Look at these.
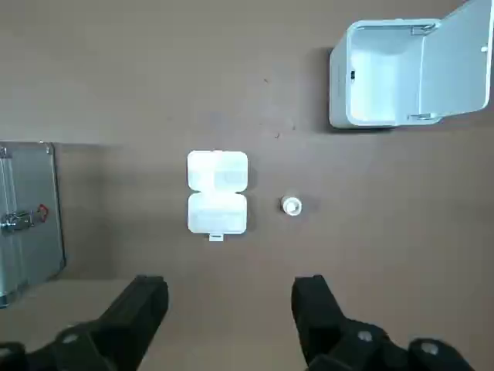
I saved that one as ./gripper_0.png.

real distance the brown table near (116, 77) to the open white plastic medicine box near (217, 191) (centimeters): 28.1
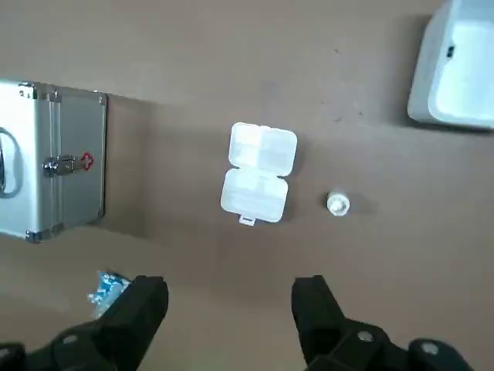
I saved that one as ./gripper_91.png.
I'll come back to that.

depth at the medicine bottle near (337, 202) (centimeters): 45.4
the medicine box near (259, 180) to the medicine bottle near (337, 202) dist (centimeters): 13.5
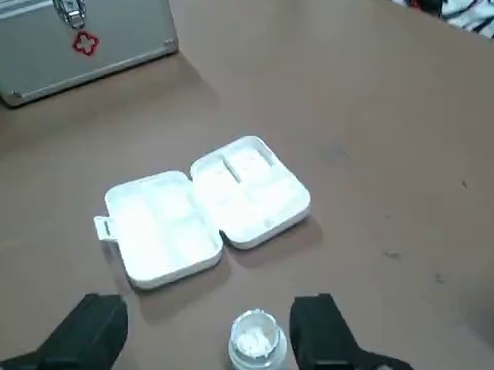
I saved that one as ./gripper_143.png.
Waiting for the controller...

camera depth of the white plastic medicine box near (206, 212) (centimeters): 32.9
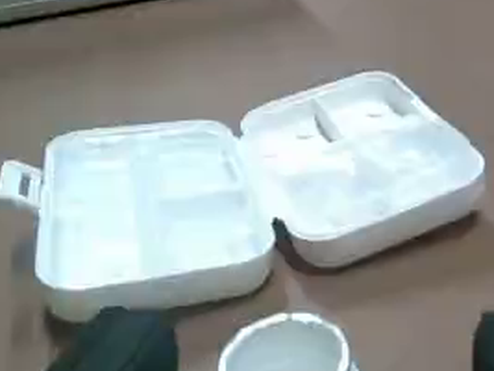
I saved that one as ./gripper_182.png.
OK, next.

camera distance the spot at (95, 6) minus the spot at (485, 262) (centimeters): 30.7
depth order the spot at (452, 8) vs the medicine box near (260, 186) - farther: spot at (452, 8)
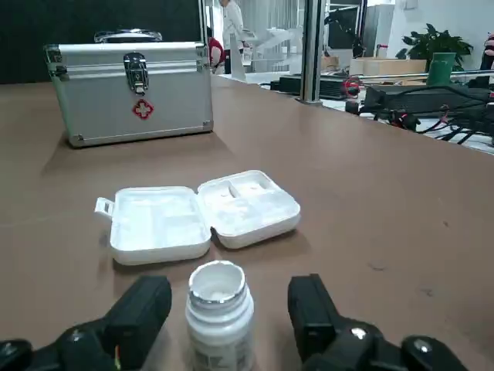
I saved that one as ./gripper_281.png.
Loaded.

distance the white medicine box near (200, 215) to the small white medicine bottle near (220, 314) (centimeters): 14.5
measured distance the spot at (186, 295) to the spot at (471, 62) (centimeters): 405.8
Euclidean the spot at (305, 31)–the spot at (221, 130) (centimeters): 39.1
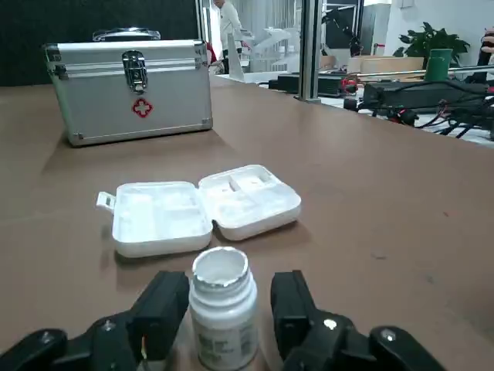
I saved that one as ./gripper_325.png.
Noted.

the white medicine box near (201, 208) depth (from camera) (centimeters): 27.1
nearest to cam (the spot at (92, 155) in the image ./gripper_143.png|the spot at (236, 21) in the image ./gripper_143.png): spot at (92, 155) in the image ./gripper_143.png
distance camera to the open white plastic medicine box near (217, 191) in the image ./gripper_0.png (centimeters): 56.0
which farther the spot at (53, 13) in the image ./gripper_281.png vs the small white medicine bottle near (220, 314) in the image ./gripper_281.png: spot at (53, 13) in the image ./gripper_281.png
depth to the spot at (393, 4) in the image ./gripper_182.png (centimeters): 48.0
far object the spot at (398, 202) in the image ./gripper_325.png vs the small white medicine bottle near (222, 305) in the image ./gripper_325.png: spot at (398, 202) in the image ./gripper_325.png
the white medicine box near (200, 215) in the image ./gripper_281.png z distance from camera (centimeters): 26.7
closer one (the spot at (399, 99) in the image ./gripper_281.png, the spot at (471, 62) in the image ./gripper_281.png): spot at (399, 99) in the image ./gripper_281.png
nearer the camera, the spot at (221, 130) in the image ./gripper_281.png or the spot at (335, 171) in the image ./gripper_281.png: spot at (335, 171) in the image ./gripper_281.png
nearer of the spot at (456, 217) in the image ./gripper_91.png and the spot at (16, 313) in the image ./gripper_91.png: spot at (456, 217) in the image ./gripper_91.png
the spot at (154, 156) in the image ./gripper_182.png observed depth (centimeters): 30.7
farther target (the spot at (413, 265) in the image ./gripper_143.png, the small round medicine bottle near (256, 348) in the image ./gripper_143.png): spot at (413, 265) in the image ./gripper_143.png
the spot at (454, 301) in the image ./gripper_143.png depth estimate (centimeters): 26.9
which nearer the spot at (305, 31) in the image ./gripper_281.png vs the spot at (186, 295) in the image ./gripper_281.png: spot at (186, 295) in the image ./gripper_281.png
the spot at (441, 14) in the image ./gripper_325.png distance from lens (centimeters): 334.1
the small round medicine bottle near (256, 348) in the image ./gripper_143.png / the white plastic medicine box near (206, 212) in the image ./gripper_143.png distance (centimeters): 14.0
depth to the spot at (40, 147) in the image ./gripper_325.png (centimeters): 51.5
